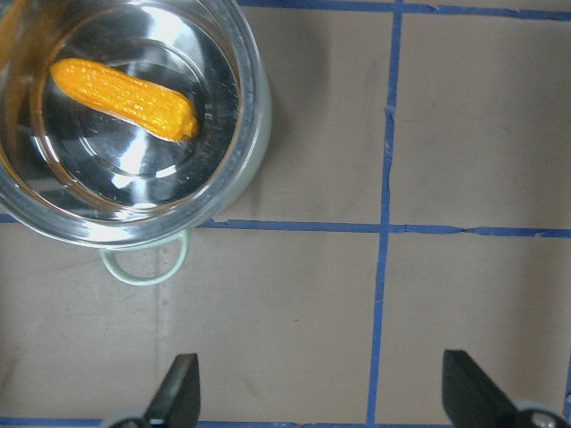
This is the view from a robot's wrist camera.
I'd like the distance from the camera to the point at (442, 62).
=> Roughly 44.3 cm from the viewpoint.
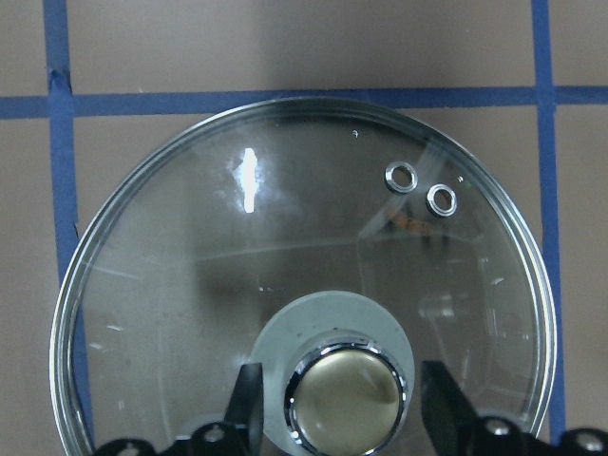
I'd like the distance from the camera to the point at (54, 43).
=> Roughly 19.6 cm from the viewpoint.
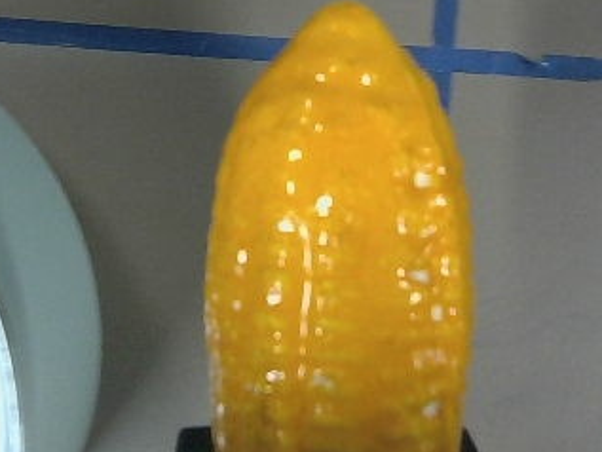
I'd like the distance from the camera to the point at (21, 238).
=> Roughly 26.3 cm from the viewpoint.
